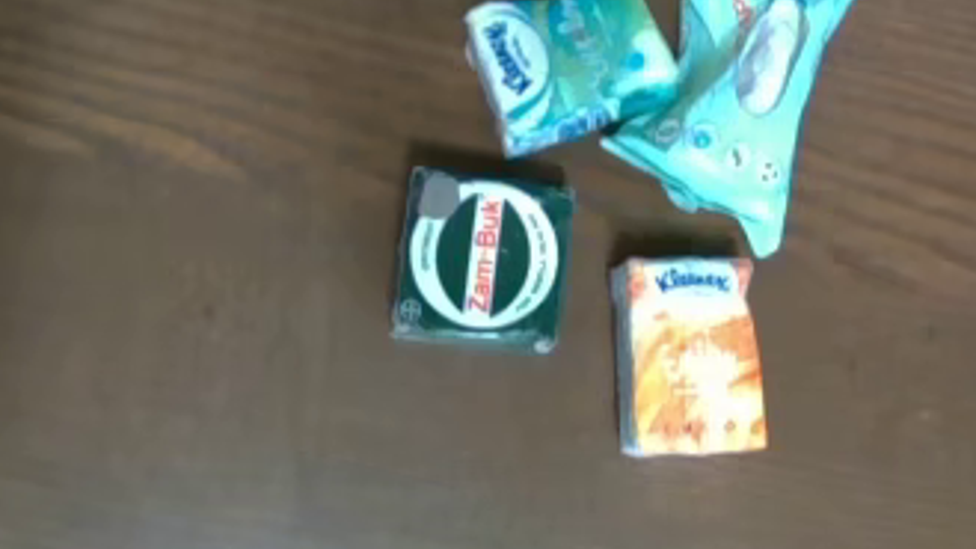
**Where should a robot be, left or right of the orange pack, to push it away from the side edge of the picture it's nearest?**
right

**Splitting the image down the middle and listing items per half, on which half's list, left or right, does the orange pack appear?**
right

